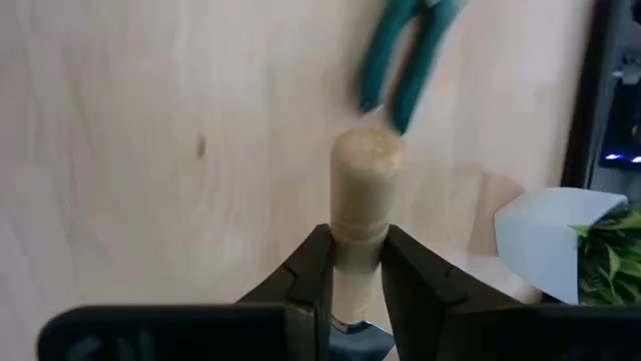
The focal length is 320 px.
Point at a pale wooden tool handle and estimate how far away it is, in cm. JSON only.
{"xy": [364, 164], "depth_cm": 7.5}
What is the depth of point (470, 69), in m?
0.248
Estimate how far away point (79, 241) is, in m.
0.146
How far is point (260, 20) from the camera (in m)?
0.165
